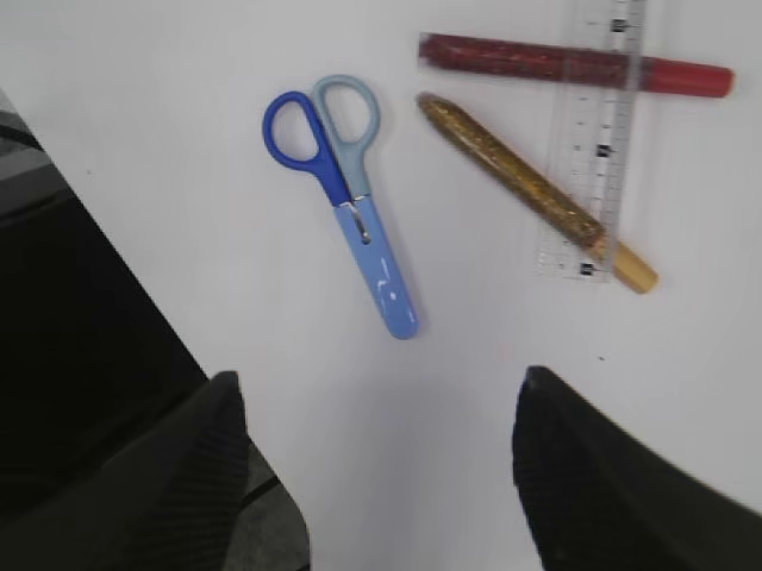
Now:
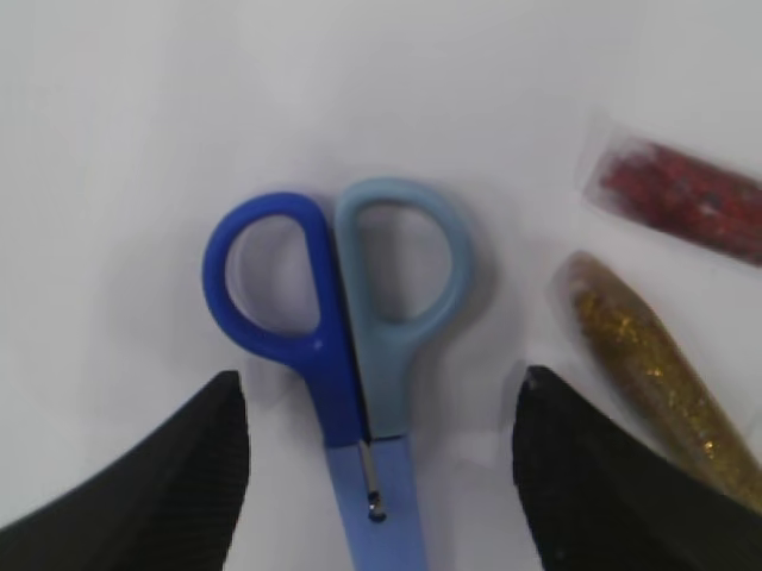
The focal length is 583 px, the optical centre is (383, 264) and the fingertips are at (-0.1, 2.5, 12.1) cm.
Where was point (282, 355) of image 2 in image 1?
[305, 168]
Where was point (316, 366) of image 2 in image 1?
[320, 170]
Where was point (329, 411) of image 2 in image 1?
[330, 186]
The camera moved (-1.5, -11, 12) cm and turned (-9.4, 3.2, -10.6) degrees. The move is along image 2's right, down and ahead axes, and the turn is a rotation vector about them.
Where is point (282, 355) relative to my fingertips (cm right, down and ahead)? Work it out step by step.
Same point in image 1: (305, 168)
Lens distortion: small
With the camera's turn undone = (305, 168) rotated by (9.4, -3.2, 10.6) degrees = (297, 49)
Parallax in y = 49 - 355 = -306 px
Pixels from centre = 49 - 264 = -215 px
Depth = (focal length * move down - pixels from centre * move ahead) / parallax = (583 * (-11) - (-215) * 12) / (-306) = (-6413 - (-2580)) / (-306) = -3833 / (-306) = 12.5 cm
Right of the camera = (x - centre x) * depth / focal length = (282 - 383) * 12.5 / 583 = -2.2 cm
Down from the camera = (y - centre y) * depth / focal length = (355 - 264) * 12.5 / 583 = 2.0 cm
From the fingertips = (right, down, depth) - fingertips = (-2.2, 2.0, 12.5) - (-0.1, 2.5, 12.1) = (-2.1, -0.5, 0.4) cm
Would the fingertips close on that exact spot? maybe
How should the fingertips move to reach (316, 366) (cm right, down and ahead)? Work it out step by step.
Same point in image 1: (320, 170)
Lens distortion: small
With the camera's turn undone = (320, 170) rotated by (9.4, -3.2, 10.6) degrees = (312, 54)
Parallax in y = 54 - 366 = -312 px
Pixels from centre = 54 - 264 = -210 px
Depth = (focal length * move down - pixels from centre * move ahead) / parallax = (583 * (-11) - (-210) * 12) / (-312) = (-6413 - (-2520)) / (-312) = -3893 / (-312) = 12.5 cm
Right of the camera = (x - centre x) * depth / focal length = (316 - 383) * 12.5 / 583 = -1.4 cm
Down from the camera = (y - centre y) * depth / focal length = (366 - 264) * 12.5 / 583 = 2.2 cm
From the fingertips = (right, down, depth) - fingertips = (-1.4, 2.2, 12.5) - (-0.1, 2.5, 12.1) = (-1.3, -0.3, 0.4) cm
Would the fingertips close on that exact spot? maybe
